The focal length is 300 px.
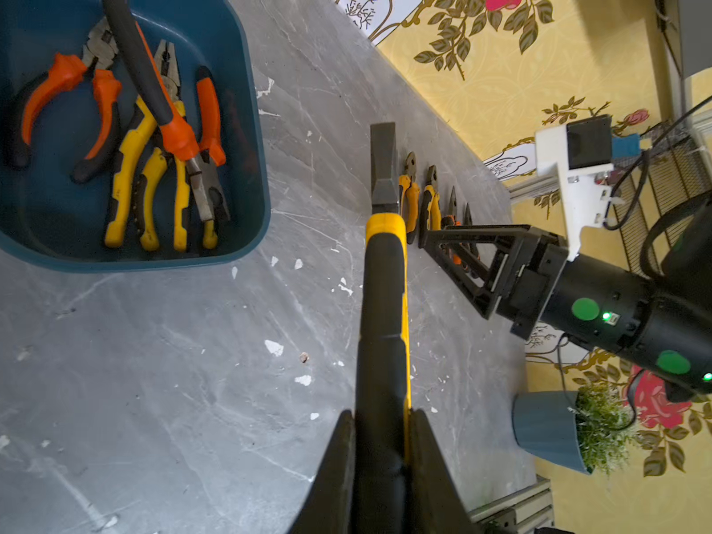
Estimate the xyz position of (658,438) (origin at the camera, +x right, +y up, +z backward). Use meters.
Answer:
(0.610, -0.325, -0.568)

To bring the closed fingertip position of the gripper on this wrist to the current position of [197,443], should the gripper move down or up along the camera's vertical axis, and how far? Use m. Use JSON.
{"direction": "down", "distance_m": 0.088}

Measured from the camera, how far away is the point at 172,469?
0.245 meters

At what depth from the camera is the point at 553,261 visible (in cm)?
18.0

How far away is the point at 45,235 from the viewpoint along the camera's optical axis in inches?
8.57

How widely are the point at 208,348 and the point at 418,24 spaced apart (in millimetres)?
598

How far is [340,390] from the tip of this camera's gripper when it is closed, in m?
0.274

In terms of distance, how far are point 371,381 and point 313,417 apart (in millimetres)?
282

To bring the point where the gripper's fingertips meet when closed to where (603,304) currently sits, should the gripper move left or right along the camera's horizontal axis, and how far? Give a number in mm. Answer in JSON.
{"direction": "right", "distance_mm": 148}

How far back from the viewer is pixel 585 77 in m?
0.570

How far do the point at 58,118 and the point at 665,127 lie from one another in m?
1.035

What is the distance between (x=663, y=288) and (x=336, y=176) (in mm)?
350

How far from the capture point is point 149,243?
0.811 ft

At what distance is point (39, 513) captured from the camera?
0.201 m

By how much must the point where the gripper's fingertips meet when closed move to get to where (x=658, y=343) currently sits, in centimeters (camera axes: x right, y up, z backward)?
(17.2, 0.5, -6.8)

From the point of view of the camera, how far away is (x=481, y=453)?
0.519m

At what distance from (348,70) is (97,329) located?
17.84 inches

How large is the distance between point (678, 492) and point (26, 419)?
37.10 inches

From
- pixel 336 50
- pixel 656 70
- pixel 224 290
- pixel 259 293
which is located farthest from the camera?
pixel 656 70

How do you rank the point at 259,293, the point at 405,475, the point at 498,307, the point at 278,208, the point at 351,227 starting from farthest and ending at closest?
the point at 351,227 > the point at 278,208 > the point at 259,293 > the point at 498,307 > the point at 405,475

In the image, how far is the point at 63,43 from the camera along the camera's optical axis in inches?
9.57

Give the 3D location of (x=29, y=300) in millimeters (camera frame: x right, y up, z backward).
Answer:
(-215, -20, -213)

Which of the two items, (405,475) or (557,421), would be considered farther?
(557,421)

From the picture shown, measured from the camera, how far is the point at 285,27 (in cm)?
40.3

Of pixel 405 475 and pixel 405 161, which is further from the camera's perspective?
pixel 405 161

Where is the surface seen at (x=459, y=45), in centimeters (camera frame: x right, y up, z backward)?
(20.1, 40.0, -55.1)

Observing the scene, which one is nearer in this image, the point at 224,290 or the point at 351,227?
the point at 224,290
